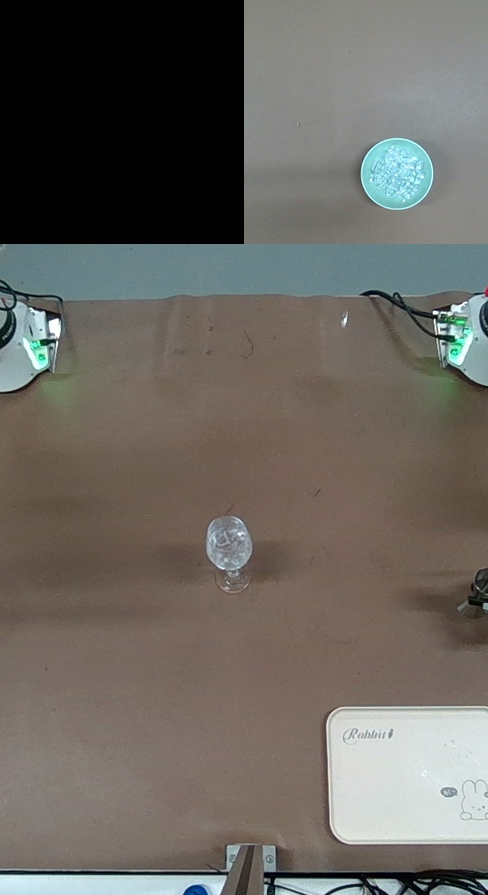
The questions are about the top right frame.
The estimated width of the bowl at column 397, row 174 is 13.6 cm.
